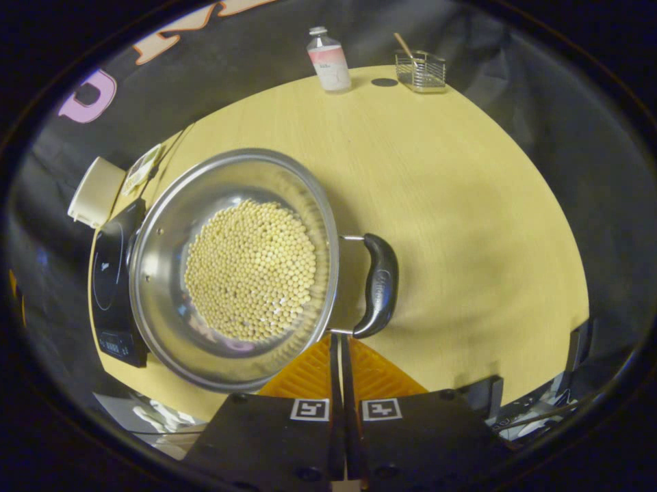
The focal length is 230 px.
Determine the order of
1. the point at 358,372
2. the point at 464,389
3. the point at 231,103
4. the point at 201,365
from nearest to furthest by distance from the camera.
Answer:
the point at 358,372 < the point at 464,389 < the point at 201,365 < the point at 231,103

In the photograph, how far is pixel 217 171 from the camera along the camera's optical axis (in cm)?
22.9

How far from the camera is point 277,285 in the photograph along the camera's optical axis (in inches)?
9.22

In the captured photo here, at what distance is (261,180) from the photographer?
0.24 m

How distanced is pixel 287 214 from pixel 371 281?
15.2 centimetres

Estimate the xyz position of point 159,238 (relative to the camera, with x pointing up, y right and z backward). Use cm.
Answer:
(1.4, -23.6, -23.8)

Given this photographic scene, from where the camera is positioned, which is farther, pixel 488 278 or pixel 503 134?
pixel 503 134

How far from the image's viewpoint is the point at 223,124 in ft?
1.27

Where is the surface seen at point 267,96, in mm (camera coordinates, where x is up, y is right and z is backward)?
(407, -149, -392)

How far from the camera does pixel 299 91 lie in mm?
367

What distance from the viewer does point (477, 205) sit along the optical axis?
8.12 inches

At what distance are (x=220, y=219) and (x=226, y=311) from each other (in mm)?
139

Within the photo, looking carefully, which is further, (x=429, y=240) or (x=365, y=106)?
(x=365, y=106)

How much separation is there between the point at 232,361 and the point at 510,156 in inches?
18.85

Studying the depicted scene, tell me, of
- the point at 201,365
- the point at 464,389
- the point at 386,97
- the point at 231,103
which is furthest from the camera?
the point at 231,103

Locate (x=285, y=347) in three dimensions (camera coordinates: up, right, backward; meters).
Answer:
(-0.118, -0.045, -0.201)

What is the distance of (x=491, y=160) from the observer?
21.7 centimetres

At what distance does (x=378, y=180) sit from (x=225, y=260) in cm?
21.9

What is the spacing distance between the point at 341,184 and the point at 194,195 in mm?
194

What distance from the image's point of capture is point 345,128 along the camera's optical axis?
28.7 centimetres

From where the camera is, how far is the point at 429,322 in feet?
0.60

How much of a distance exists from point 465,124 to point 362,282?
1.054 ft

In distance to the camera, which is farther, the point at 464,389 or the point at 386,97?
the point at 386,97
